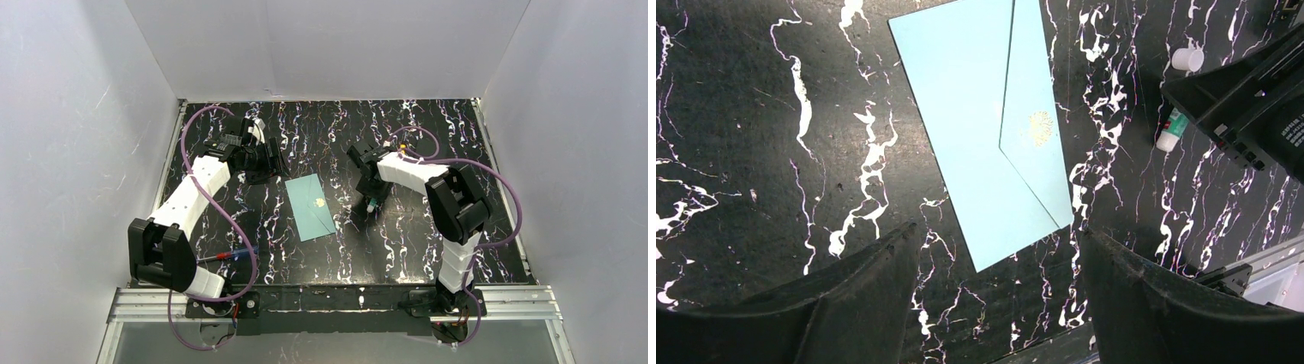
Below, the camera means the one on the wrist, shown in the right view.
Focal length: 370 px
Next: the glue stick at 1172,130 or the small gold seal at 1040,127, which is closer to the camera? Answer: the small gold seal
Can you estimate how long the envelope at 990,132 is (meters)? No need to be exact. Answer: 0.22 m
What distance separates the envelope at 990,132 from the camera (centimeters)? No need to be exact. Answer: 29 cm
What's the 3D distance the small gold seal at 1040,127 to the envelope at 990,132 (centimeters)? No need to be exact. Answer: 5 cm
